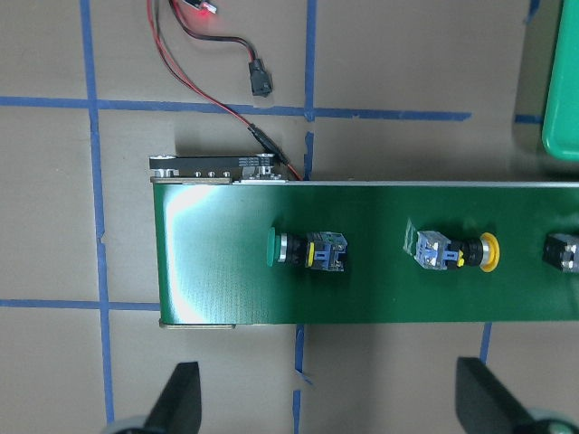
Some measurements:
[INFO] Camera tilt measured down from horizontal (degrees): 78
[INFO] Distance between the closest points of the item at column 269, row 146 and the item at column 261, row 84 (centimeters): 3
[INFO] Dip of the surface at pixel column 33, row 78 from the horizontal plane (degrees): 0
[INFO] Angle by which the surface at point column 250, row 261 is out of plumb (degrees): 90
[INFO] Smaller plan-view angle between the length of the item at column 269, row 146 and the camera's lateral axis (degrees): 45
